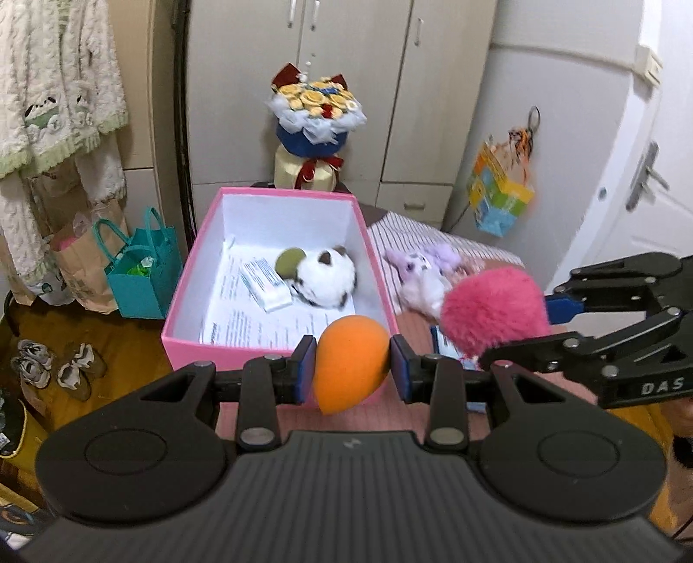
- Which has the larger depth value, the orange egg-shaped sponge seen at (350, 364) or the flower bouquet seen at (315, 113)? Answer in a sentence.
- The more distant is the flower bouquet.
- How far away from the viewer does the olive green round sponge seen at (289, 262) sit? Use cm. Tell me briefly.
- 45.0 cm.
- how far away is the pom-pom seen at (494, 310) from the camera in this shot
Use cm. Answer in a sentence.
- The depth is 14.8 cm.
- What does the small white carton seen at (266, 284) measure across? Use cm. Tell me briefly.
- Somewhere near 4.4 cm.
